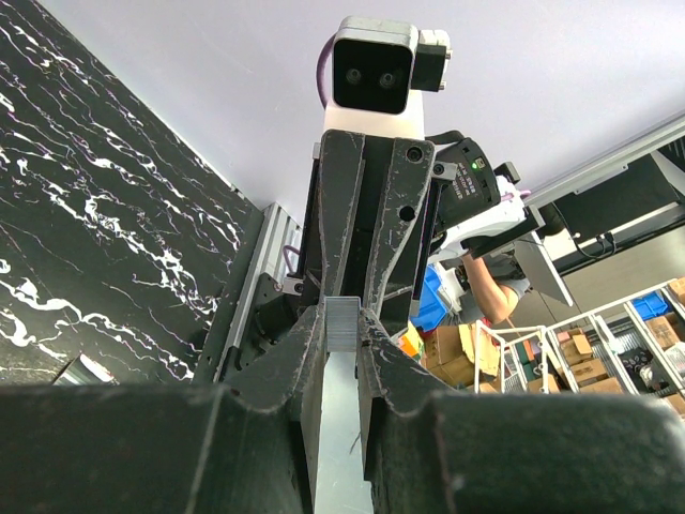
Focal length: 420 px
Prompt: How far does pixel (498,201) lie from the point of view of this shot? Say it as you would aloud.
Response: Thirty centimetres

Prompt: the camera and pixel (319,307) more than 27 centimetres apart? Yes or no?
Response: No

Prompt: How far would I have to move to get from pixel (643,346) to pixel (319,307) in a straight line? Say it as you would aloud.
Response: Three hundred sixty-nine centimetres

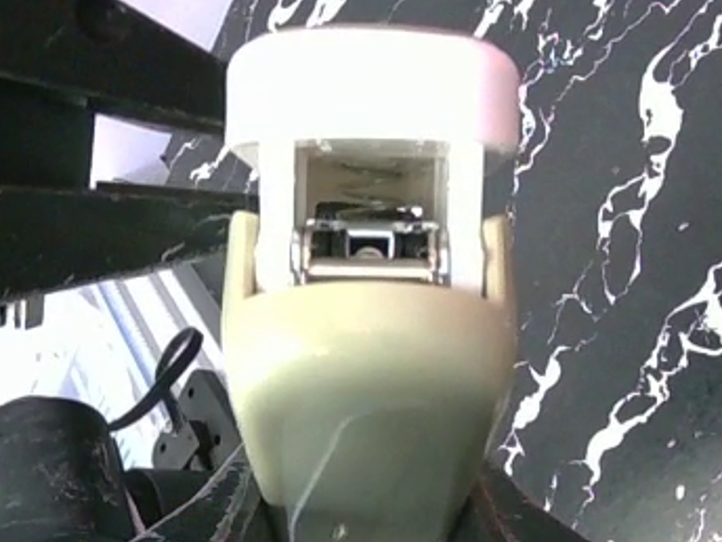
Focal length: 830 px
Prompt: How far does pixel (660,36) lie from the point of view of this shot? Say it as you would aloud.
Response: Twenty-nine centimetres

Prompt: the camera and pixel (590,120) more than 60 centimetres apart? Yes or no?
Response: No

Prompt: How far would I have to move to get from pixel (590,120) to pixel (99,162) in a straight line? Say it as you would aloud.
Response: Forty centimetres

